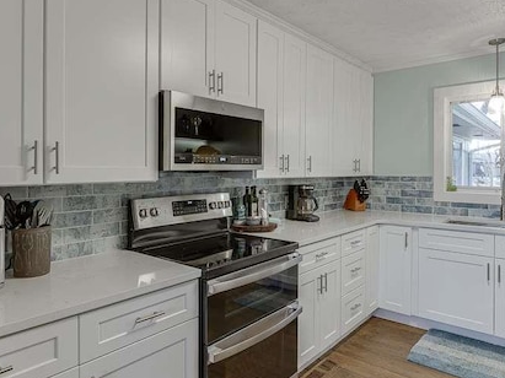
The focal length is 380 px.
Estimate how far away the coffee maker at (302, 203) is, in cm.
313.9
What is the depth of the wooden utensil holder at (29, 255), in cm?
153.6
